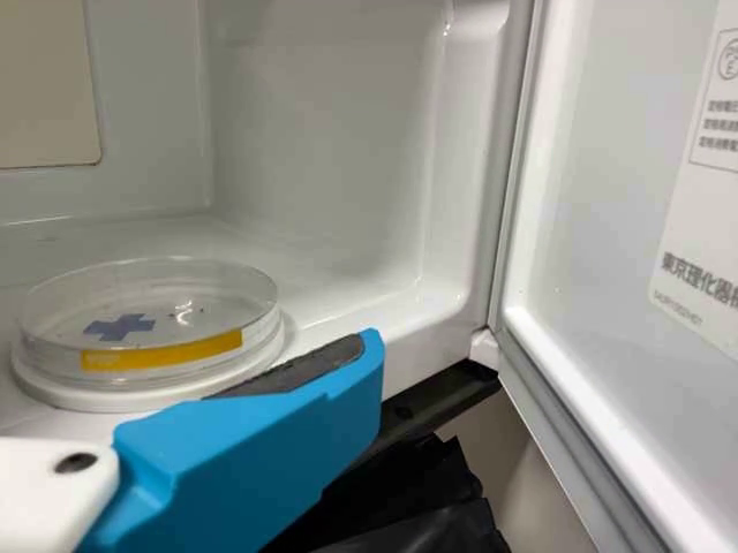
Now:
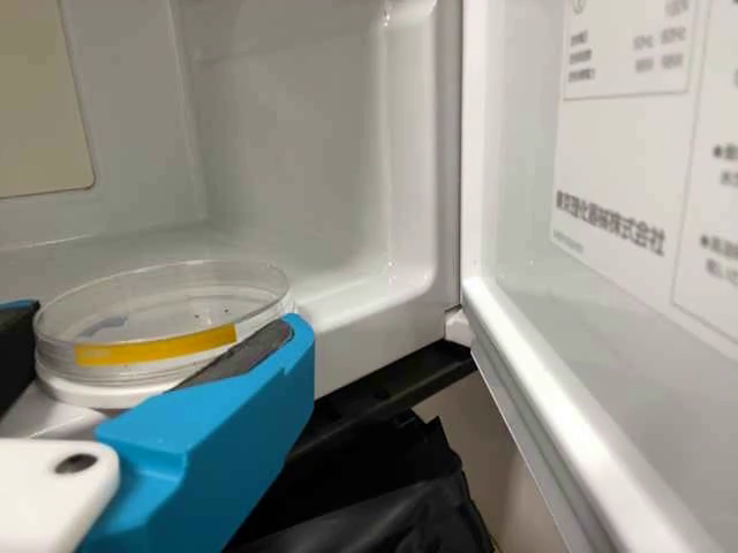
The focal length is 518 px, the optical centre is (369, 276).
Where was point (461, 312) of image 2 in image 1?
[488, 334]
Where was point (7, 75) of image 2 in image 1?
[16, 37]
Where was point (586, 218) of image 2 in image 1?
[711, 292]
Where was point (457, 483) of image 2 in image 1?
[482, 511]
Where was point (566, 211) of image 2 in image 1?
[679, 276]
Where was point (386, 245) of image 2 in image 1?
[418, 260]
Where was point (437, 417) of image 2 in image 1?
[455, 436]
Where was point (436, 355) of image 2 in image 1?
[457, 373]
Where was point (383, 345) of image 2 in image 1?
[413, 364]
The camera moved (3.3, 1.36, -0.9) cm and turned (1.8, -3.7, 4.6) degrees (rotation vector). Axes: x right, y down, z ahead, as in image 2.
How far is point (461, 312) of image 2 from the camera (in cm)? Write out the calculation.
Same point in image 1: (488, 334)
Lens distortion: small
Corrected for the turn = (488, 334) rotated by (-1.8, 3.7, -4.6) degrees = (529, 340)
Parallax in x = 529 − 461 = 68 px
Pixels from centre = 529 − 369 = 160 px
Depth = (focal length × move right − pixels from centre × move ahead) ÷ parallax = (518 × 3.3 − 160 × (-0.9)) ÷ 68 = (1709.4 − (-144)) ÷ 68 = 1853.4 ÷ 68 = 27.3 cm
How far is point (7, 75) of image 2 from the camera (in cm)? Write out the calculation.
Same point in image 1: (16, 37)
Lens distortion: small
Corrected for the turn = (16, 37) rotated by (-1.8, 3.7, -4.6) degrees = (51, 92)
Parallax in x = 51 − 7 = 44 px
Pixels from centre = 51 − 369 = -318 px
Depth = (focal length × move right − pixels from centre × move ahead) ÷ parallax = (518 × 3.3 − (-318) × (-0.9)) ÷ 44 = (1709.4 − 286.2) ÷ 44 = 1423.2 ÷ 44 = 32.3 cm
